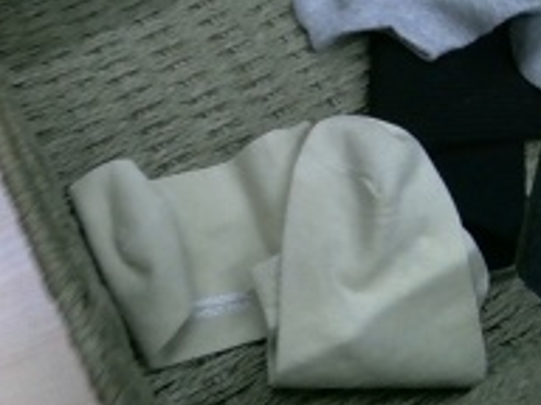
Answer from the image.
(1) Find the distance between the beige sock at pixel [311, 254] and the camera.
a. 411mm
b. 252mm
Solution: b.
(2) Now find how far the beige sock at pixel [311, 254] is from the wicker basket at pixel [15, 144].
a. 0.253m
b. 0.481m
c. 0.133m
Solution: c.
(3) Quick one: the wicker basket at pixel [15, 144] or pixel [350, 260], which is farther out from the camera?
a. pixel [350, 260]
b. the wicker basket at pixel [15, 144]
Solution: a.
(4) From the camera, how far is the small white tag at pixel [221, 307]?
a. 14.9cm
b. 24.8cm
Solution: b.
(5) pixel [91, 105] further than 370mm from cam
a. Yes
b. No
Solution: b.
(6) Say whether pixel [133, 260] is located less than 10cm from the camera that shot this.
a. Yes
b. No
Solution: b.
